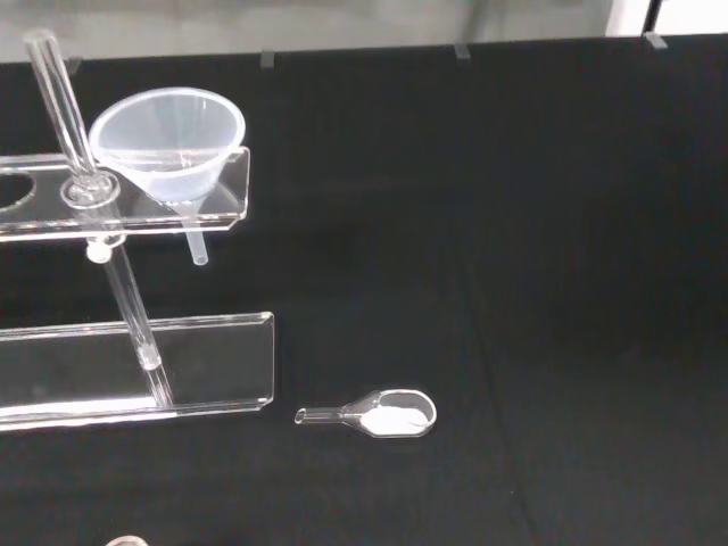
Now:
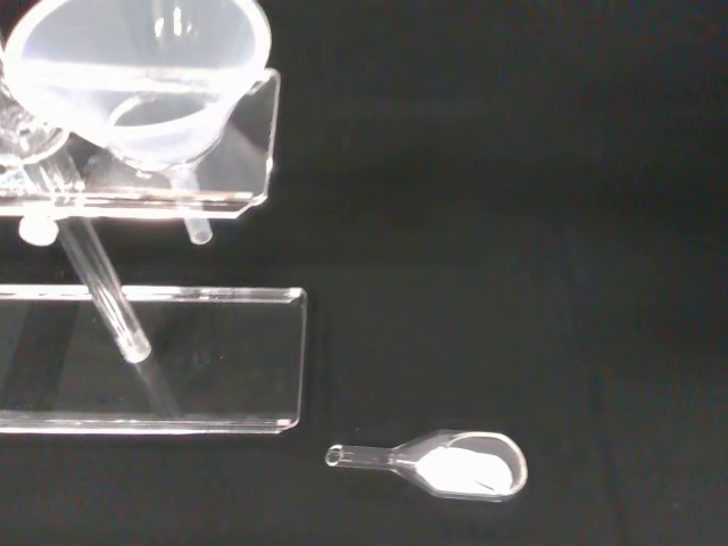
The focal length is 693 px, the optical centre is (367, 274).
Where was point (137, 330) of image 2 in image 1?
[152, 344]
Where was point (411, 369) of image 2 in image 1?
[353, 359]
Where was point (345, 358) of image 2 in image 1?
[304, 356]
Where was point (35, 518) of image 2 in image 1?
[84, 477]
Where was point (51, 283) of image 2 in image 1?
[81, 324]
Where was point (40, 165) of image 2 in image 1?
[99, 209]
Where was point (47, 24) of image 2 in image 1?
[106, 124]
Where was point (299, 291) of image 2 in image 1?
[269, 314]
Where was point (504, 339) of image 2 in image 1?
[420, 334]
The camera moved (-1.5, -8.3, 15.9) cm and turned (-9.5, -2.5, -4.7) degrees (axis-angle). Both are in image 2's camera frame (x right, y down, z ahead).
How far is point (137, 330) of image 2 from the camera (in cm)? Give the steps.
Same point in image 1: (152, 344)
Lens distortion: small
Corrected for the turn = (152, 344) rotated by (9.5, 2.5, 4.7) degrees = (185, 212)
Parallax in y = 212 - 330 = -118 px
Pixels from centre = 212 - 274 = -62 px
Depth = (focal length * move down - pixels from centre * move ahead) / parallax = (693 * (-8.3) - (-62) * 15.9) / (-118) = (-5751.9 - (-985.8)) / (-118) = -4766.1 / (-118) = 40.4 cm
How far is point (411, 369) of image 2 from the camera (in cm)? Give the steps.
Same point in image 1: (353, 359)
Lens distortion: small
Corrected for the turn = (353, 359) rotated by (9.5, 2.5, 4.7) degrees = (381, 244)
Parallax in y = 244 - 369 = -125 px
Pixels from centre = 244 - 274 = -30 px
Depth = (focal length * move down - pixels from centre * move ahead) / parallax = (693 * (-8.3) - (-30) * 15.9) / (-125) = (-5751.9 - (-477)) / (-125) = -5274.9 / (-125) = 42.2 cm
